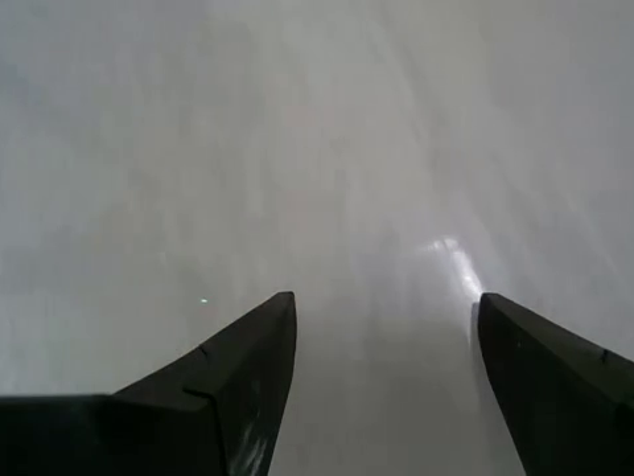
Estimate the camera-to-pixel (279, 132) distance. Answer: It's roughly 140 mm from the lens.
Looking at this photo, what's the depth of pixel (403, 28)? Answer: About 143 mm.
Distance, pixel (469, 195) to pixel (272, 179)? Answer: Straight line: 60 mm.
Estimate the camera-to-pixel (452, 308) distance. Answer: About 114 mm from the camera.
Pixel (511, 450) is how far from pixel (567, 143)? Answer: About 87 mm apart.
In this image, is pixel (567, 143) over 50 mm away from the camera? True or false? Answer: True
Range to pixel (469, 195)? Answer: About 122 mm from the camera.
